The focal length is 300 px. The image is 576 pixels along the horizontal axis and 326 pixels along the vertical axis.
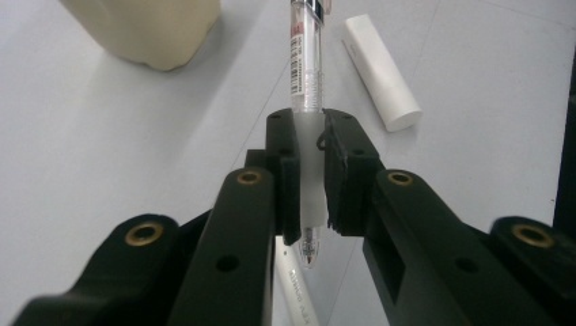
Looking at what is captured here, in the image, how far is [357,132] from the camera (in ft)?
0.296

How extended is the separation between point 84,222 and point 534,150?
0.302 m

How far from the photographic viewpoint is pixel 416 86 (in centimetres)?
21.8

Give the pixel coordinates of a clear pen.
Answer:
(303, 61)

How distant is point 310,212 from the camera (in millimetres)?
103

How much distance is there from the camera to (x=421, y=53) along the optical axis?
228mm

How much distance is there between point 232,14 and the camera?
0.244m

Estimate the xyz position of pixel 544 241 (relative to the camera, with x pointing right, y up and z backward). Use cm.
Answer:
(5.3, -1.6, -6.0)

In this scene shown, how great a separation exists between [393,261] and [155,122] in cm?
19.2

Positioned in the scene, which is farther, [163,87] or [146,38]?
[163,87]

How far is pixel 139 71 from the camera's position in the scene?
226 mm

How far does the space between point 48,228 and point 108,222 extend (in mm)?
38

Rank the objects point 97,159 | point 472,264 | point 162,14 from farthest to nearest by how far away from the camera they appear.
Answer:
1. point 97,159
2. point 162,14
3. point 472,264

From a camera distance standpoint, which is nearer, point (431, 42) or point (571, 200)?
point (571, 200)

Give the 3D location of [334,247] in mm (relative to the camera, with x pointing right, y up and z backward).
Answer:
(28, -52, -179)

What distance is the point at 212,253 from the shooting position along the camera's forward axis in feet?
0.179

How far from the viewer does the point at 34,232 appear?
186 mm

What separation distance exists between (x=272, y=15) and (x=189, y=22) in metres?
0.073
